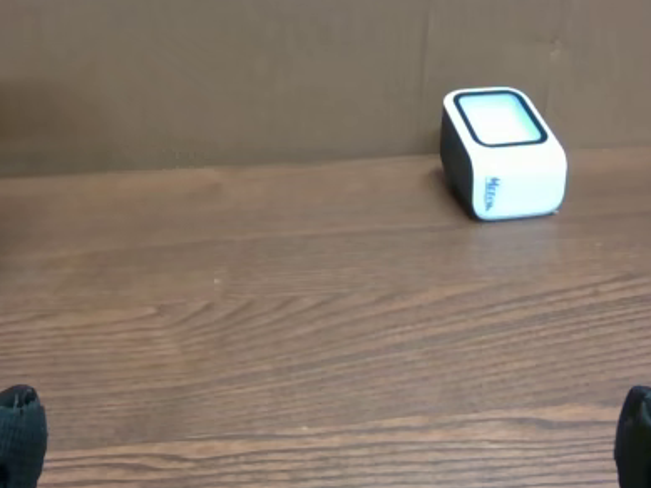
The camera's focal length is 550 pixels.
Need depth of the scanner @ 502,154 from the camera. 47.4 cm
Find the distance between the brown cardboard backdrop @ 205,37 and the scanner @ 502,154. 32.4 cm
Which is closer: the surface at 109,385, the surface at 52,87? the surface at 109,385
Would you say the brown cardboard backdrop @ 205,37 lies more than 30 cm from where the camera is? yes
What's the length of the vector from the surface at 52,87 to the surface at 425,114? 41.2 cm
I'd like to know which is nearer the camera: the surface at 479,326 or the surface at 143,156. the surface at 479,326
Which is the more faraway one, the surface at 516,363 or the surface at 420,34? the surface at 420,34
